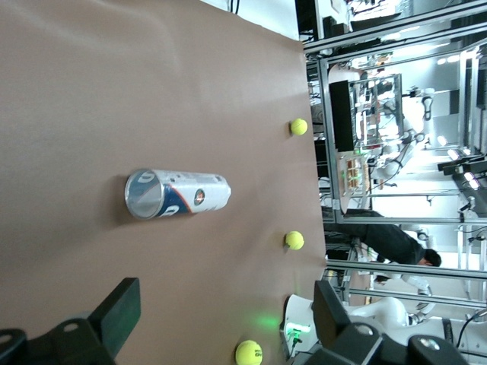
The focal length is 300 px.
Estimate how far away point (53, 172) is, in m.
0.356
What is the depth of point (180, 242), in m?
0.566
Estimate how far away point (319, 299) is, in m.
0.139
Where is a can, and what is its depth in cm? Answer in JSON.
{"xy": [188, 192], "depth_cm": 50.9}
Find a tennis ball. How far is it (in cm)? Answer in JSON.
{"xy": [249, 351], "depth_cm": 71.1}
